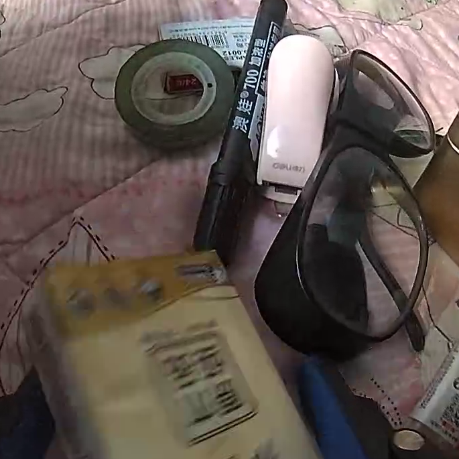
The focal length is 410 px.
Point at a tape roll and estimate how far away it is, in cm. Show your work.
Position in the image: (159, 102)
Edge pixels: (117, 110), (233, 77)
Size in the image = √((233 − 117)² + (110 − 77)²) = 121 px
Actual size ≈ 4.8 cm
Depth = focal length × actual size ÷ size in the image = 410 × 4.8 ÷ 121 = 16.3 cm
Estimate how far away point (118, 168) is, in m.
0.155
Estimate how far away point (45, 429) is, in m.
0.093
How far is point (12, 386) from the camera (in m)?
0.115
